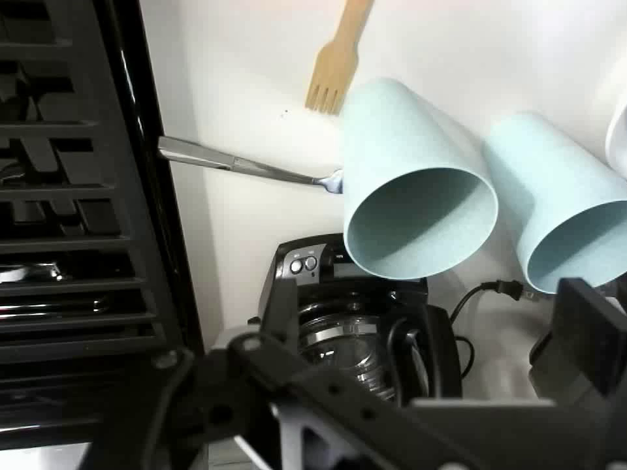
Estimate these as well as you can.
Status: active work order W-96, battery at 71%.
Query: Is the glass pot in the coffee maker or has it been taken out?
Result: The glass pot is sitting in the coffee maker.
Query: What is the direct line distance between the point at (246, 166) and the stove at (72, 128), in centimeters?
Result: 12.0
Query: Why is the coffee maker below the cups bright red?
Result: It isn't red; it's black and silver.
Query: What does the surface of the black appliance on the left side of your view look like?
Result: It has a row of parallel dark bars with gaps between them, like a grate.
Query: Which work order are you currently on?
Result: I am currently on work order W-96.
